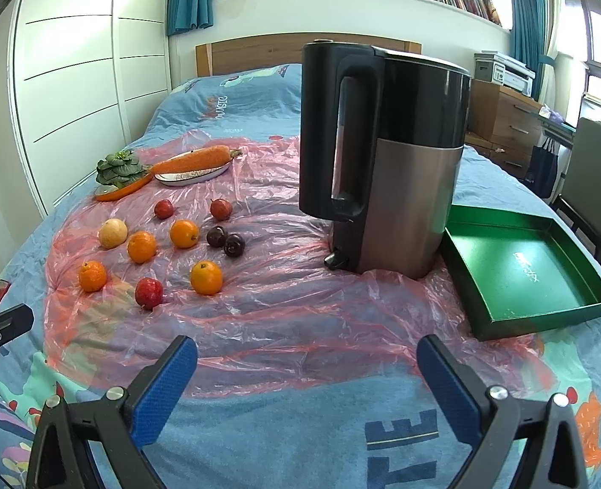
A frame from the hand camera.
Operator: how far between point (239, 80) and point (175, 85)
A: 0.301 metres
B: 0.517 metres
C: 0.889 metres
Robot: C
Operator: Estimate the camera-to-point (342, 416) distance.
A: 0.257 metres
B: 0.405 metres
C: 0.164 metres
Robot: C
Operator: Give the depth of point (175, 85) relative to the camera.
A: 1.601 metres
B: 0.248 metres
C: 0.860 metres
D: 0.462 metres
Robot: A
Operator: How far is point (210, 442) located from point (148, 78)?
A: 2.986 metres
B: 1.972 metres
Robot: B
